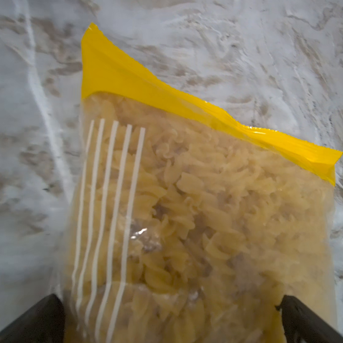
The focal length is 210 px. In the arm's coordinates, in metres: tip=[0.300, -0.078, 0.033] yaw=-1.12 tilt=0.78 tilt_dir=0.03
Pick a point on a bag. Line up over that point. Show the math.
Bag: pixel (190, 223)
Where the gripper would land: (157, 300)
Offset right in the picture ~ 0.010 m
Offset up in the picture ~ 0.039 m
Picture right, in the arm's axes = (cos(yaw), sin(yaw)) = (cos(-1.12), sin(-1.12)) = (0.436, -0.900)
Picture up, in the arm's axes = (-sin(yaw), cos(yaw)) = (0.900, 0.436)
Move = offset right * picture right + offset up * picture up = 0.010 * (0.436, -0.900) + 0.039 * (0.900, 0.436) = (0.039, 0.008) m
New position = tip + move = (0.300, -0.078) + (0.039, 0.008) = (0.339, -0.070) m
Distance to move = sqrt(0.039**2 + 0.008**2) = 0.040 m
Lined up to begin with (within 0.02 m)? 0.040 >= 0.02, so no
